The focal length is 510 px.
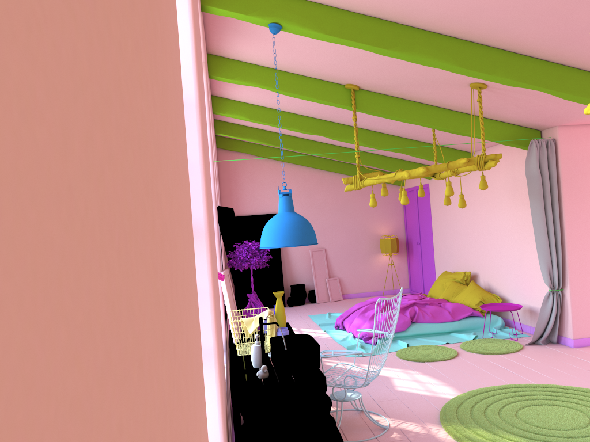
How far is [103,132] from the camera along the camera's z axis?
1.09ft

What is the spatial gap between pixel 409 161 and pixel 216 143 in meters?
4.44

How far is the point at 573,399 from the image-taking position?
4789 mm

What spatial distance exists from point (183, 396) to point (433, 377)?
5.70 m

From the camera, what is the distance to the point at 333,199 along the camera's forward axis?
490 inches

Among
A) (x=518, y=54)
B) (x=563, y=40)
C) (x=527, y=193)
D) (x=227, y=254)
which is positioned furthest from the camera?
(x=527, y=193)

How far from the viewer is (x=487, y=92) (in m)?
5.98

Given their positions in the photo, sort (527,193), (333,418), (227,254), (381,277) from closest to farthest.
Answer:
(333,418)
(227,254)
(527,193)
(381,277)

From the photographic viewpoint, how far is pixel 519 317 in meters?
7.94

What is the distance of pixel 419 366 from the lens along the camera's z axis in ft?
20.9

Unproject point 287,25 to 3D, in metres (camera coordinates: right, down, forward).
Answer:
(-0.06, -1.80, 4.56)

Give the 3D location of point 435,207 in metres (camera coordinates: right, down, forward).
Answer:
(2.97, -0.41, 10.77)

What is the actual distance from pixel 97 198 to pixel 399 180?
6742 millimetres

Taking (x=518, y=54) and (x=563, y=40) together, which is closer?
(x=563, y=40)

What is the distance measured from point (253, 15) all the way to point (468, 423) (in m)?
4.03

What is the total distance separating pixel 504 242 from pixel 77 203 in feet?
28.5

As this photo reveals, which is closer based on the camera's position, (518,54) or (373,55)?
(518,54)

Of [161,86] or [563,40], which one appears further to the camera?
[563,40]

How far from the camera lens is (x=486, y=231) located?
8.77 metres

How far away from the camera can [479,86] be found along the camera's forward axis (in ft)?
19.0

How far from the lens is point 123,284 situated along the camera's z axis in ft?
1.17

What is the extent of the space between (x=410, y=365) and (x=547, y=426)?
2300 millimetres

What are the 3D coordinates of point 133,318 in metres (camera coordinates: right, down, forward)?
(-0.12, 0.07, 0.39)
